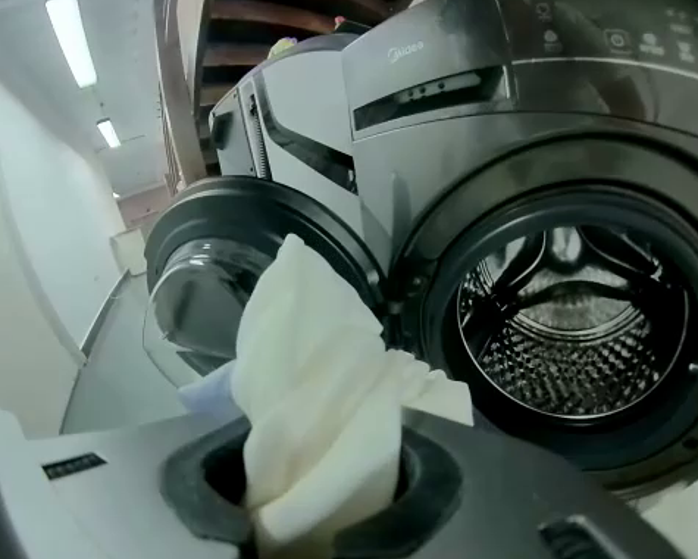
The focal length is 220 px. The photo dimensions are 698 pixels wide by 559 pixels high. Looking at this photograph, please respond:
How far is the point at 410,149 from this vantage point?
0.22 meters

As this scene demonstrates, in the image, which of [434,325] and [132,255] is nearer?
[434,325]

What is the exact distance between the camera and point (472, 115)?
16.0 centimetres

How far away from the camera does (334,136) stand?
1.551 feet

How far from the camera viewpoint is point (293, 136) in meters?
0.50

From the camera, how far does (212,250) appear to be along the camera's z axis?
0.25m

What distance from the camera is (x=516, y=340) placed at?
540 millimetres

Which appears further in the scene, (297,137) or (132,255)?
(132,255)

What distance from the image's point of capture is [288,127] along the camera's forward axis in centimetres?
49.2

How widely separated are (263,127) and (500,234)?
61.6cm

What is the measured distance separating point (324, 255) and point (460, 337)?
10.34 inches

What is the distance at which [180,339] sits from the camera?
0.26m

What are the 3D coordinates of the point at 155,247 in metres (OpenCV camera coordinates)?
(-0.313, -0.056, 0.282)

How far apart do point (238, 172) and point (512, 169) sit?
75.3 centimetres

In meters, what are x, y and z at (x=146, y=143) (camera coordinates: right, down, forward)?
(-3.822, -2.754, 2.908)

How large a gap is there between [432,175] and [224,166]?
0.78 meters

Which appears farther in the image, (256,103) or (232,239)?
(256,103)
